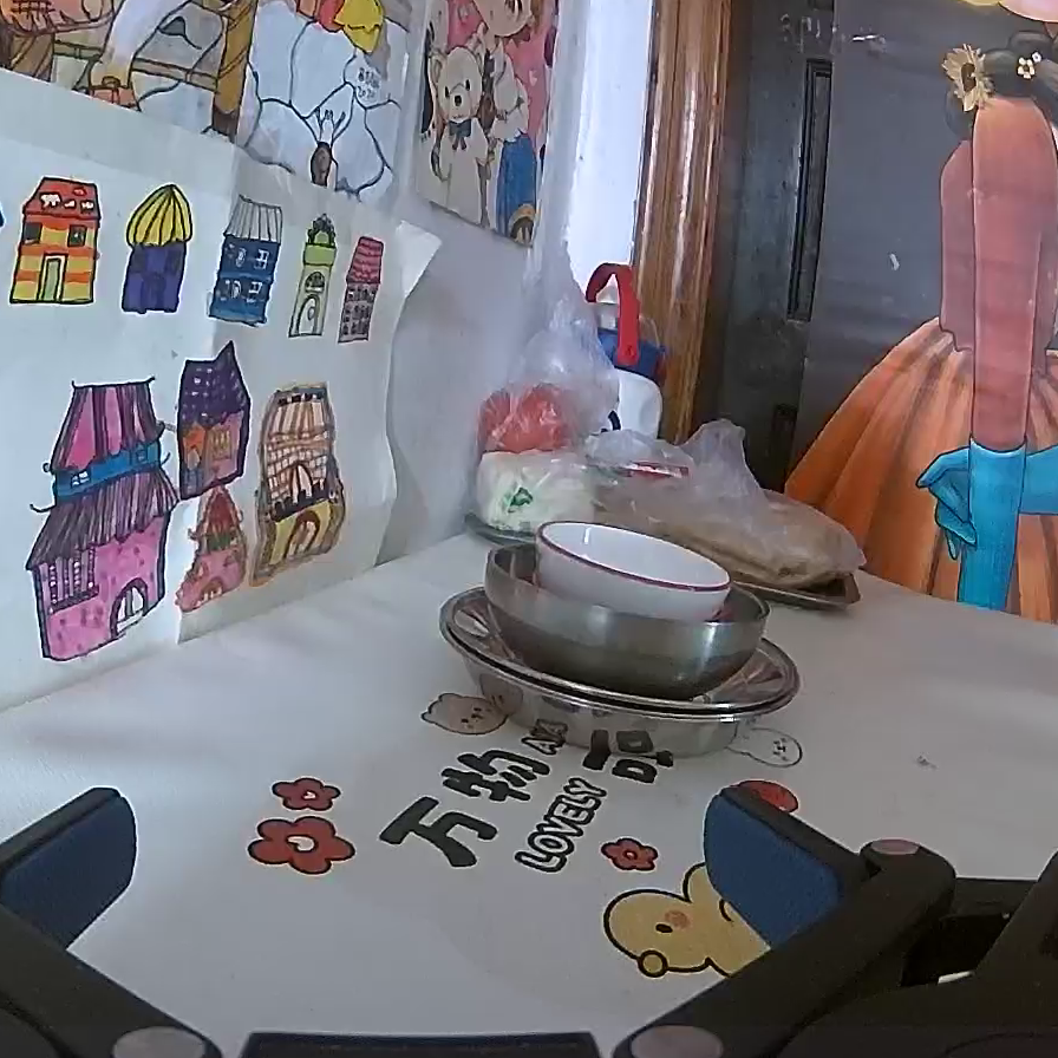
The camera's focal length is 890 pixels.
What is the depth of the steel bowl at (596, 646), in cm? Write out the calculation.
Real size ≈ 11.4 cm
Edges: (487, 599), (751, 656)
Apparent size = √((751 - 487)² + (656 - 599)²) = 270 px
Distance = focal length × real size / apparent size = 890 × 11.4 / 270 = 37.6 cm
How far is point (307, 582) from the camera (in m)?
0.502
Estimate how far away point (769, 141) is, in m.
0.911
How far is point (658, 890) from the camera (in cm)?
26.4
